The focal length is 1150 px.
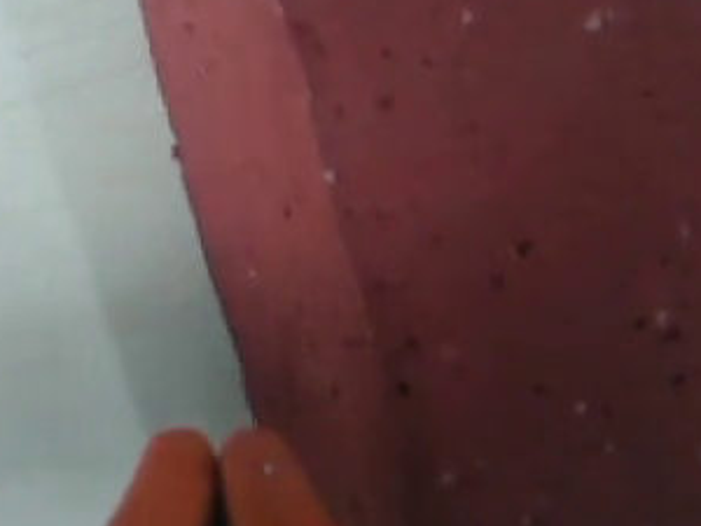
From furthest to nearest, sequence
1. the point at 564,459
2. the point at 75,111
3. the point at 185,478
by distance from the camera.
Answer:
the point at 75,111
the point at 564,459
the point at 185,478

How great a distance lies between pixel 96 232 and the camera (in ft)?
0.49

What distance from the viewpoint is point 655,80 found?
0.396ft

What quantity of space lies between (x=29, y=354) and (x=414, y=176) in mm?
64

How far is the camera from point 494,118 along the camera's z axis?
0.372 ft

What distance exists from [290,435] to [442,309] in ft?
0.13

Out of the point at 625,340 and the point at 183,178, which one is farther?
the point at 183,178

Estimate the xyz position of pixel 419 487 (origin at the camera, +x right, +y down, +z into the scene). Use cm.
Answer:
(0.7, 2.3, 11.9)

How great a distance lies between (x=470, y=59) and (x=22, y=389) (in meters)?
0.07

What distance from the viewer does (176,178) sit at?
15.2 cm

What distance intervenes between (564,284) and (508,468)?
20 millimetres

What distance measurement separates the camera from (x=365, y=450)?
12.5cm

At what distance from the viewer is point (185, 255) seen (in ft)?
0.51

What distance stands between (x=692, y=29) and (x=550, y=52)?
0.02m

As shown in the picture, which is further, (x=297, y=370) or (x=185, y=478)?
(x=297, y=370)

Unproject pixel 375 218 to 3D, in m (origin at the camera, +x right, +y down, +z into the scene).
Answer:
(0.002, -0.004, 0.111)

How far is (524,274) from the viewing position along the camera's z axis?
117 mm

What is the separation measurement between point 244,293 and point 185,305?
0.046 ft

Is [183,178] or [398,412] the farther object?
[183,178]

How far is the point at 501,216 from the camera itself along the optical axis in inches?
4.54

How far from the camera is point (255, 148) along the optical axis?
0.12 m

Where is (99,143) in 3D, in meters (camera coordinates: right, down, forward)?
(-0.033, -0.016, 0.147)

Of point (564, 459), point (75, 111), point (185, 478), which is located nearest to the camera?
point (185, 478)
